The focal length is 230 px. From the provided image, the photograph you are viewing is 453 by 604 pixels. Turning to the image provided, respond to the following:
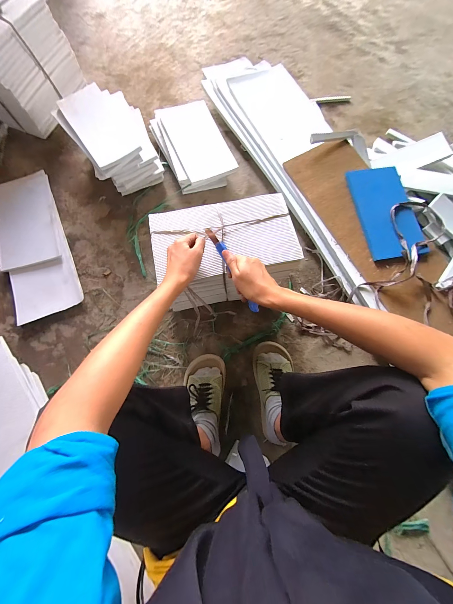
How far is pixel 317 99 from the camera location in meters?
0.889

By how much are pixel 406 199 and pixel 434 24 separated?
112.4 cm

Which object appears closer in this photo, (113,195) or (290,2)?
(113,195)

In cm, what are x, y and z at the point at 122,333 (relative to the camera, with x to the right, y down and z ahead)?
(-11.6, 3.5, 26.1)

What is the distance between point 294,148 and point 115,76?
76.9 centimetres

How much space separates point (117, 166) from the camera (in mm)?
644

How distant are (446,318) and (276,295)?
550 millimetres

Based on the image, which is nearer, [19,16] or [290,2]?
[19,16]

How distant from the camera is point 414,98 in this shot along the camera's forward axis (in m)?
0.944

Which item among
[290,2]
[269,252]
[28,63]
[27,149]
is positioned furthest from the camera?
[290,2]

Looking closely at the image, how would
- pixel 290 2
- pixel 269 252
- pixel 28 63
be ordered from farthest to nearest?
pixel 290 2
pixel 28 63
pixel 269 252

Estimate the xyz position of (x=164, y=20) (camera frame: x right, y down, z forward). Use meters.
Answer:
(-0.265, -1.198, 0.998)

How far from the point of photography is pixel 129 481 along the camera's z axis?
29.1 centimetres

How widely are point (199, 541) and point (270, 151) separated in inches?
34.80

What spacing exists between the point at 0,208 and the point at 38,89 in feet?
1.295

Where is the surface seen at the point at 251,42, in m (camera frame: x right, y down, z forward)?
(0.104, -1.080, 0.973)

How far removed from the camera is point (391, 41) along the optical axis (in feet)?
3.333

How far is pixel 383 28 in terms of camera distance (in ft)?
3.354

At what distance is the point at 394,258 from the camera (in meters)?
0.603

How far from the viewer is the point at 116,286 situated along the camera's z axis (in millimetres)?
681

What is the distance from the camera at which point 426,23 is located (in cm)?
105.9

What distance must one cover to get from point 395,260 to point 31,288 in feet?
3.215

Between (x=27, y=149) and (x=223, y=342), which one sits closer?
(x=223, y=342)
